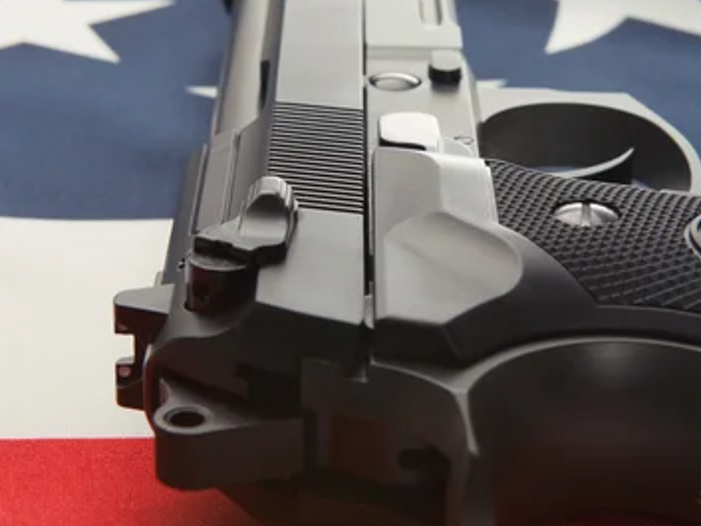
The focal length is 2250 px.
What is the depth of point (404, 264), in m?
0.307
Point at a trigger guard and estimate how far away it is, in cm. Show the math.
Pixel: (586, 135)
Edge pixels: (481, 114), (700, 159)
Size in pixels = sqrt((700 - 481)**2 + (159 - 114)**2) = 224 px
Physical size ~ 4.0 cm
Depth = focal length * physical size / size in pixels = 2250 * 4.0 / 224 = 40.2 cm
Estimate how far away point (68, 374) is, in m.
0.361
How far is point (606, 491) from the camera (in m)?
0.309
